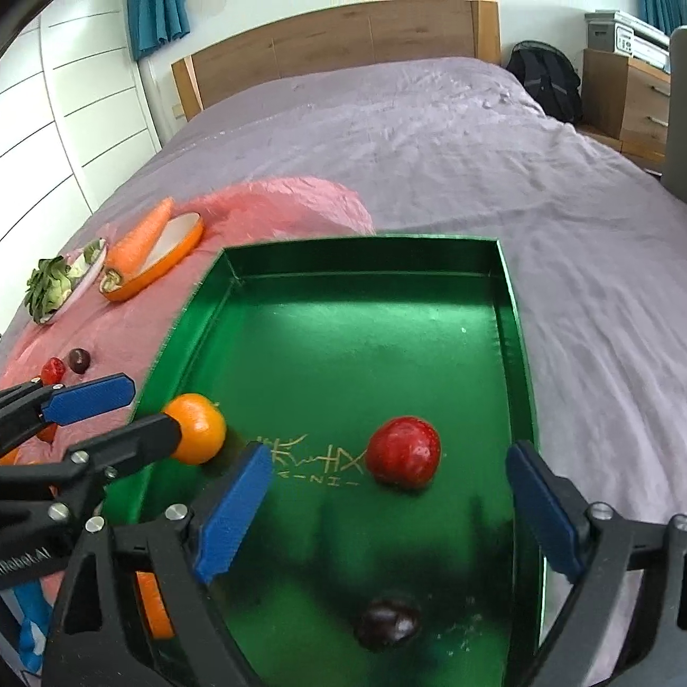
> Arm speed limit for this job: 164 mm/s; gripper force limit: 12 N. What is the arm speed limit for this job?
164 mm/s
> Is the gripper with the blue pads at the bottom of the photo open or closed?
Open
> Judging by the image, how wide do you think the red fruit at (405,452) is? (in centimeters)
3.2
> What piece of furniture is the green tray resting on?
A bed
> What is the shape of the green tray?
The green tray is rectangular with raised edges.
